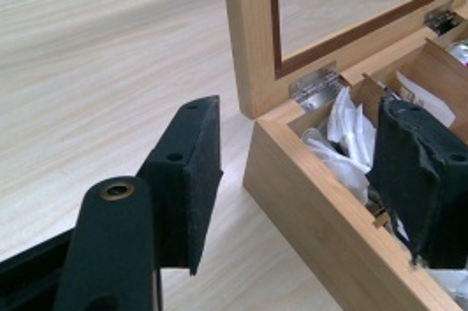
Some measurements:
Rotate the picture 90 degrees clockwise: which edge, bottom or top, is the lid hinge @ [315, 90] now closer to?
Bottom
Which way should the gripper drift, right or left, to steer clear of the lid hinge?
Left
